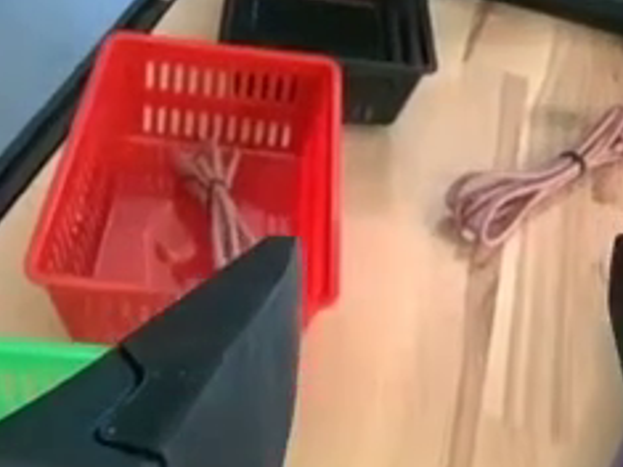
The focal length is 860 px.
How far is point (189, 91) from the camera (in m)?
0.433
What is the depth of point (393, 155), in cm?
47.8
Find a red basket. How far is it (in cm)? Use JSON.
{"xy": [178, 94], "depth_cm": 43.2}
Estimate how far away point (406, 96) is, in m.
0.471
